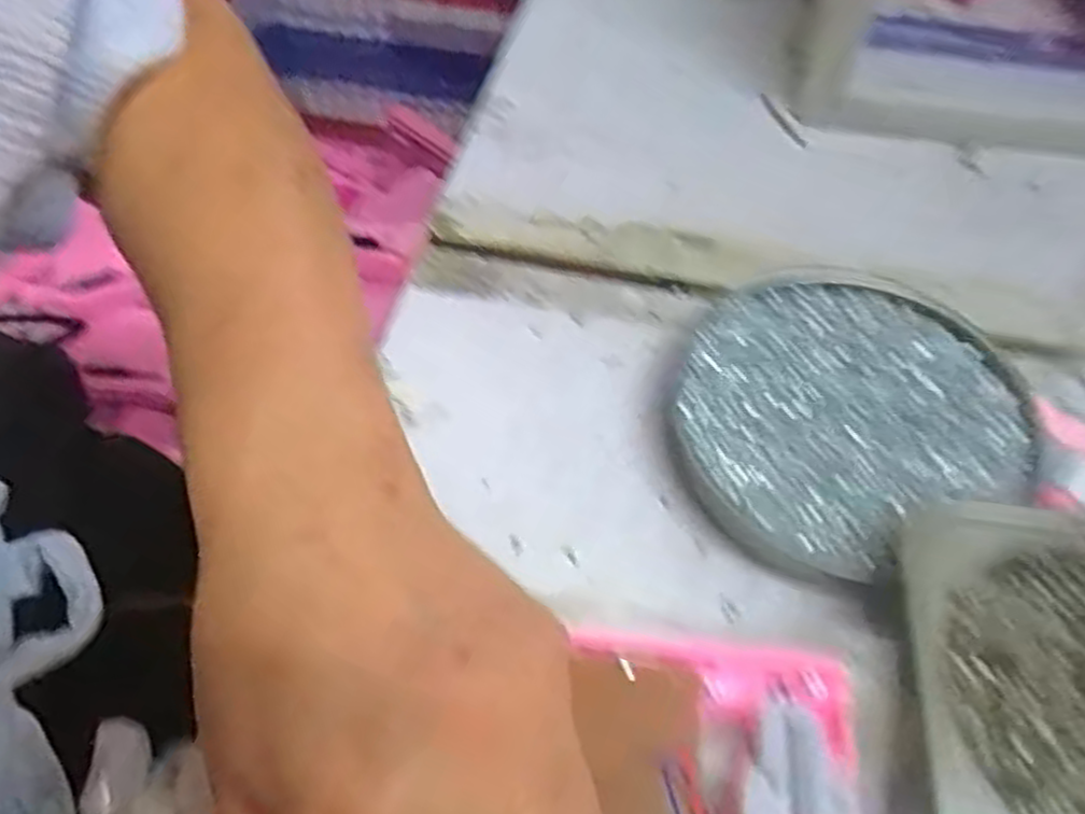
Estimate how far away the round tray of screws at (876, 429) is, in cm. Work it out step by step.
Edges: (669, 429), (1039, 429)
Actual size ~ 14.7 cm
Size in the image = 1039 - 669 = 370 px
Focal length ~ 810 px
Distance from the camera = focal length * actual size / size in the image = 810 * 14.7 / 370 = 32.2 cm
